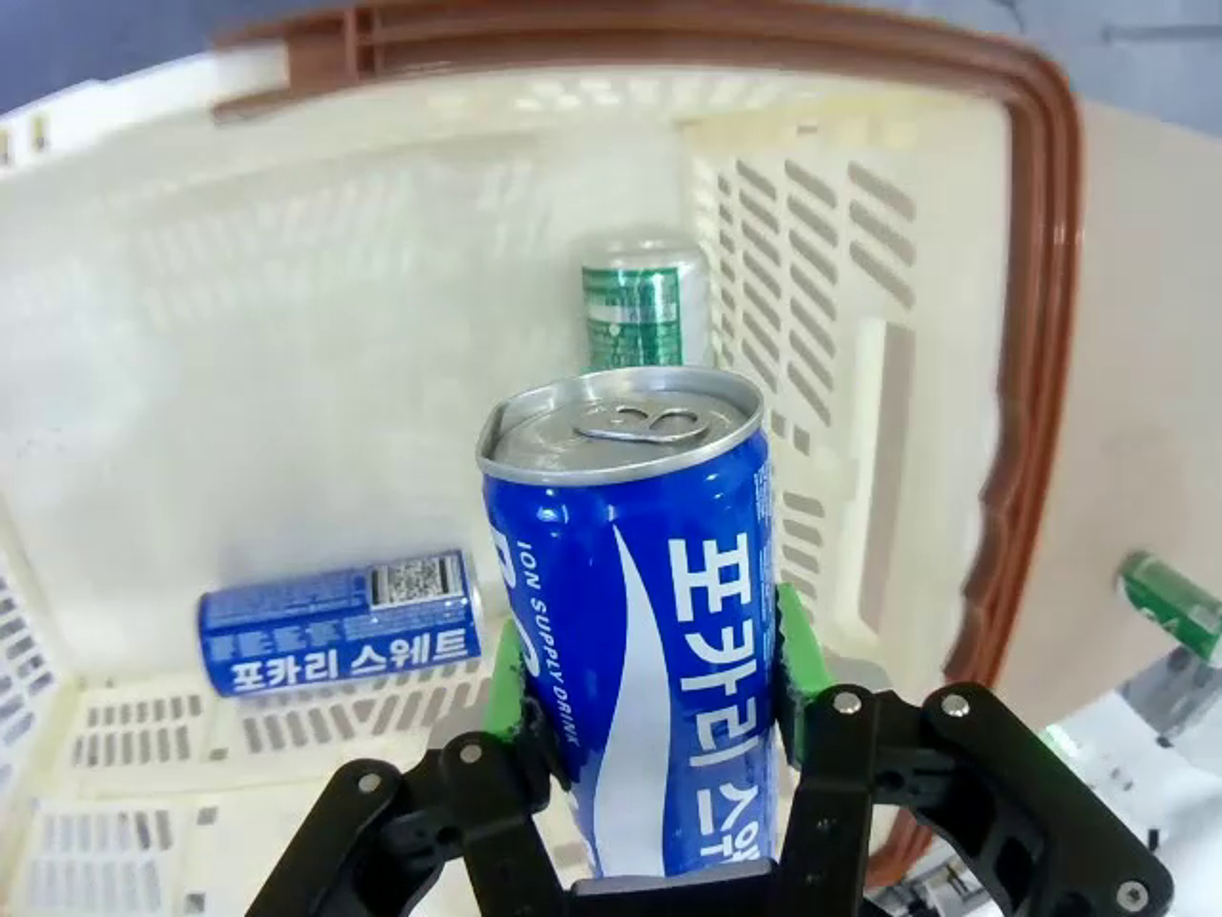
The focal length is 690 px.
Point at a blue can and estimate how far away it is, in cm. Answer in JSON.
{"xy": [640, 575], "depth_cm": 10.6}
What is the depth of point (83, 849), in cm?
20.3
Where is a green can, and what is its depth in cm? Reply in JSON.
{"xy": [648, 308], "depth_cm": 26.3}
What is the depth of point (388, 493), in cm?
31.0
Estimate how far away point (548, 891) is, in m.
0.077
